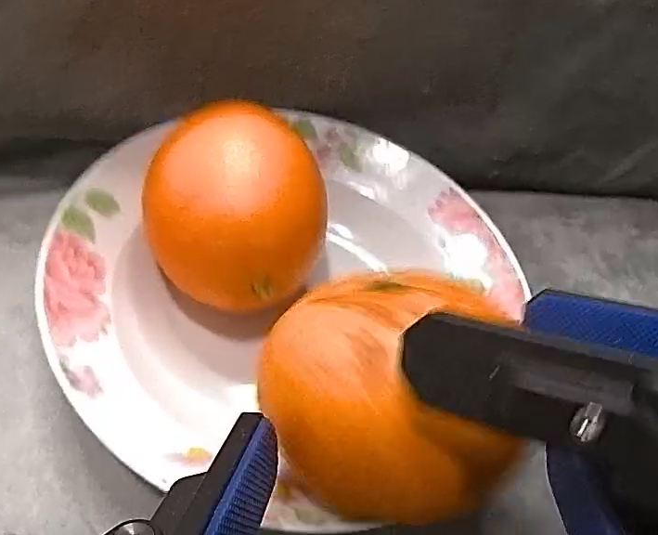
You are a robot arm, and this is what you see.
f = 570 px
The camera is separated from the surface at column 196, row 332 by 20.1 centimetres.
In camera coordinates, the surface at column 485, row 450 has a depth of 11.1 centimetres.
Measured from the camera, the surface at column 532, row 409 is 8.0 centimetres away.
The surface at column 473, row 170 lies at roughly 30.1 centimetres from the camera.
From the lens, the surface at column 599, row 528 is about 7.5 centimetres away.
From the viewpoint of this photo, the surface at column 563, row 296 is 15.0 centimetres away.
